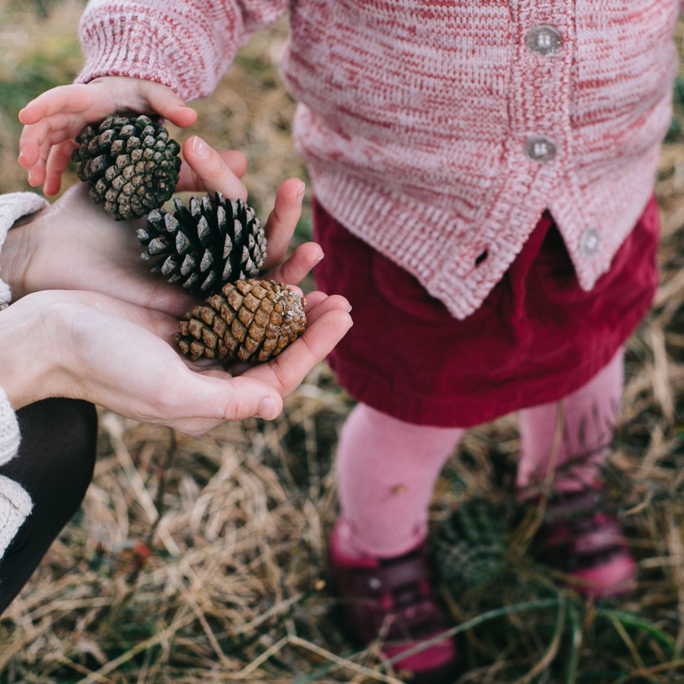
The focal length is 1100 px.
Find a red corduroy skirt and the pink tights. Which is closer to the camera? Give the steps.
Red corduroy skirt: at (489, 342), depth ≈ 72.1 cm
Pink tights: at (421, 455), depth ≈ 80.1 cm
Depths: 72.1 < 80.1
Answer: red corduroy skirt
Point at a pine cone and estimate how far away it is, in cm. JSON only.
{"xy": [244, 322], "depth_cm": 59.9}
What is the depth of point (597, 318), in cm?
76.0
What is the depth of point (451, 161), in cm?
67.7
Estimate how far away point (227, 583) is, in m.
0.881
